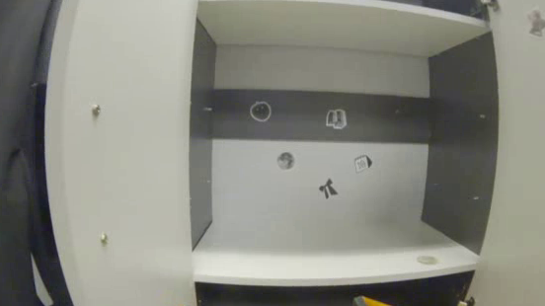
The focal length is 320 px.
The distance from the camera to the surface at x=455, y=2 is 504mm.
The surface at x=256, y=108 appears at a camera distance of 702mm.
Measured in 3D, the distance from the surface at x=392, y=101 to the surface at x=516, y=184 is 387mm.
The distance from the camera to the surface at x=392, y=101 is 690mm.
